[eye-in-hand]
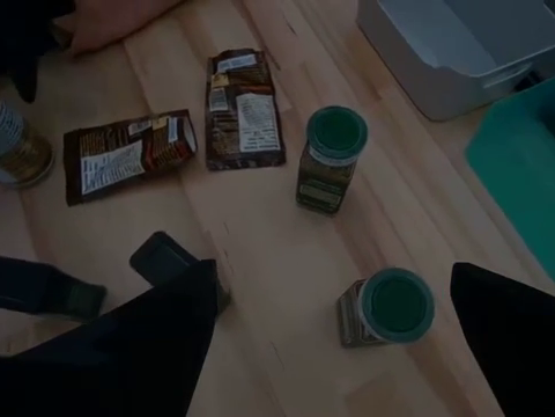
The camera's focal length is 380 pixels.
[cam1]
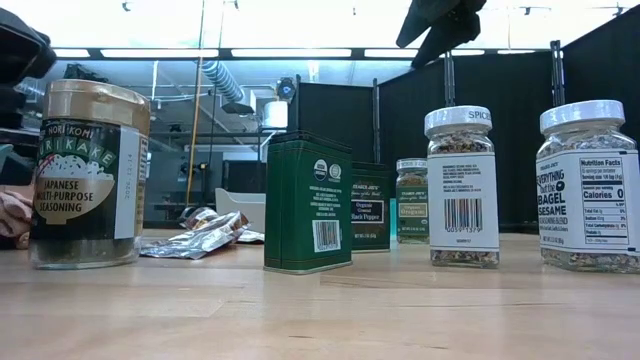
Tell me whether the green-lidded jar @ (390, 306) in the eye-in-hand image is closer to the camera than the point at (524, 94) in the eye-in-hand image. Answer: yes
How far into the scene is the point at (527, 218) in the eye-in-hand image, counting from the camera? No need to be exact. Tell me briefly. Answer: 33cm or so.
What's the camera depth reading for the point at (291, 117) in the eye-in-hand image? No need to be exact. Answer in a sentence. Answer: The depth is 40cm.
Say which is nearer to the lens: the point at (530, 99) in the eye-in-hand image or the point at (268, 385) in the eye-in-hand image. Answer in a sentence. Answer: The point at (268, 385) in the eye-in-hand image is closer.
